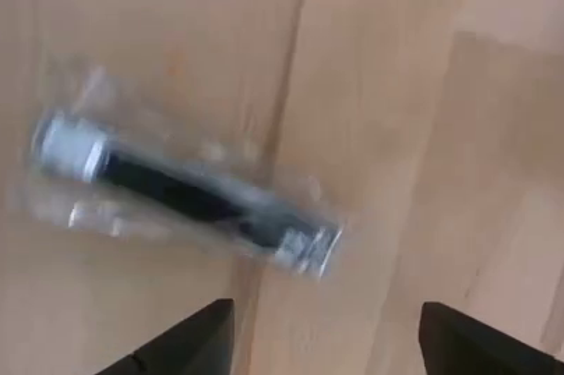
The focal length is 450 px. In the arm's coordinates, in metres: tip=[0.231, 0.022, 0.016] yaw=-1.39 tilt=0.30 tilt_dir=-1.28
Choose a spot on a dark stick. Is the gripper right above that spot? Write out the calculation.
Dark stick: at (186, 195)
Spot straight below the gripper: (306, 278)
Error right in the picture ≈ -0.032 m
Error up in the picture ≈ 0.027 m
Picture right, in the arm's axes = (cos(yaw), sin(yaw)) = (cos(-1.39), sin(-1.39)) = (0.180, -0.984)
Picture up, in the arm's axes = (-sin(yaw), cos(yaw)) = (0.984, 0.180)
Move = error right × picture right + error up × picture up = -0.032 × (0.180, -0.984) + 0.027 × (0.984, 0.180) = (0.021, 0.036) m
New position = tip + move = (0.231, 0.022) + (0.021, 0.036) = (0.252, 0.058) m
Length of the move = √(0.021² + 0.036²) = 0.042 m
Lined up (within 0.02 m)? 0.042 ≥ 0.02, so no
